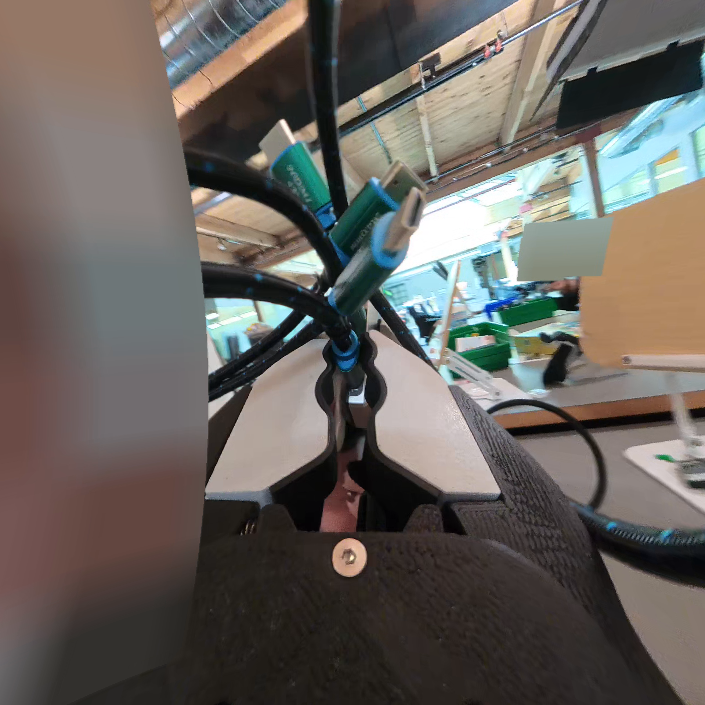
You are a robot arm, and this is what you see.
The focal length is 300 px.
The depth of the grey counter @ [552, 457] exceeds that of the green plug @ [353, 351] by sixteen inches.
In the depth comparison of the spot at [412, 349] and the spot at [250, 93], the closer one is the spot at [412, 349].
Between the spot at [317, 228] and the spot at [434, 127], the object deeper in the scene is the spot at [434, 127].
